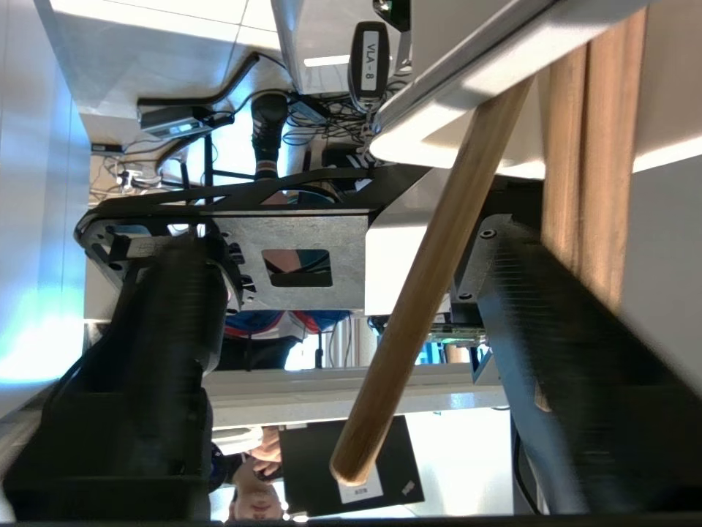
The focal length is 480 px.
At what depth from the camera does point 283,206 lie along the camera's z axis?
1.084ft

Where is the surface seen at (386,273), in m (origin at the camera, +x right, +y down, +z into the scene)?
(0.025, 0.008, 0.370)

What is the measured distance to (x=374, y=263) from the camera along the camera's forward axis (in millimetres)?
362

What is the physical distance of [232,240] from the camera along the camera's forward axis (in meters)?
0.356

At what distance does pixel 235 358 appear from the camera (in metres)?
1.540

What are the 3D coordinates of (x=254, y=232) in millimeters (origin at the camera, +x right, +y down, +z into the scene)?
(-72, -23, 345)

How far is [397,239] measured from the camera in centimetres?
33.6

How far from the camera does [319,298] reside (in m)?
0.427

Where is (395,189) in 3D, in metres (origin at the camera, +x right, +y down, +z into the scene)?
(0.029, -0.051, 0.334)

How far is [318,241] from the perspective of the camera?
35.3 centimetres

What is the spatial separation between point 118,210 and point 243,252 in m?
0.099

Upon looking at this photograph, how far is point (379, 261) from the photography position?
1.174 ft

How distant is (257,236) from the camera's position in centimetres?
34.9
